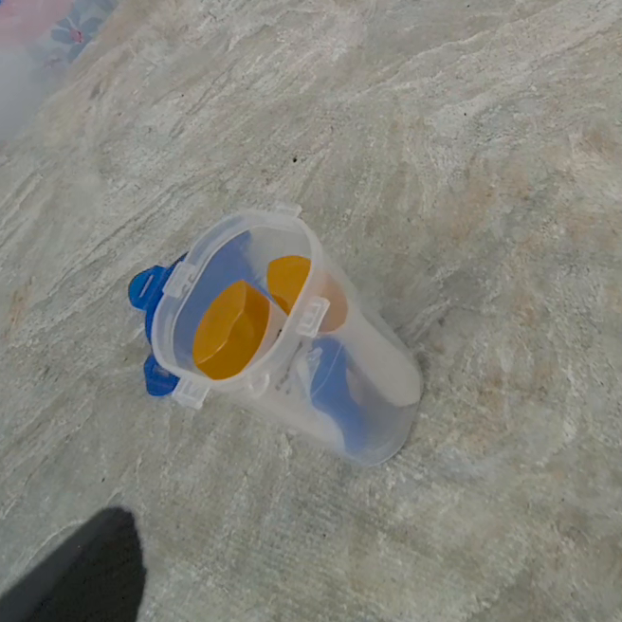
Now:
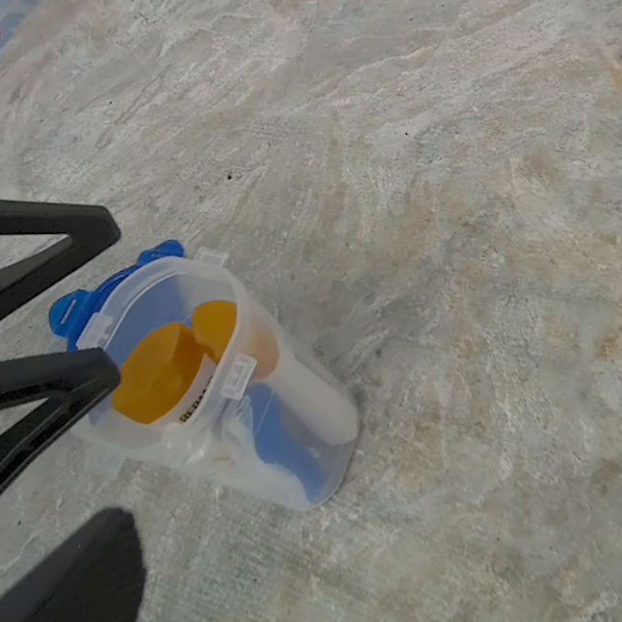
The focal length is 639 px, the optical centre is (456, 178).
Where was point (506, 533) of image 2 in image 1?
[571, 493]
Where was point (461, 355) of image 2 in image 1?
[523, 322]
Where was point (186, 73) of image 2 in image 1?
[253, 65]
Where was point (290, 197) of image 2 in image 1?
[353, 177]
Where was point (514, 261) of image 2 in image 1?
[575, 232]
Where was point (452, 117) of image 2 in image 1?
[511, 97]
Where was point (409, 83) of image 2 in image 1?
[467, 67]
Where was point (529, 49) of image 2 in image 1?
[586, 30]
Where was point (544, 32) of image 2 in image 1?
[601, 13]
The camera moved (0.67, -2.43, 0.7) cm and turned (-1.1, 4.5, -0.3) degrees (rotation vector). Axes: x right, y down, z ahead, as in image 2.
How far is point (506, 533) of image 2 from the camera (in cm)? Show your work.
Match in image 1: (571, 493)
Lens distortion: small, but non-square pixels can throw off triangulation
Depth by eye ≈ 31.9 cm
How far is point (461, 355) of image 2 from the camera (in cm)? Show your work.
Match in image 1: (523, 322)
Lens distortion: small, but non-square pixels can throw off triangulation
Depth by eye ≈ 37.7 cm
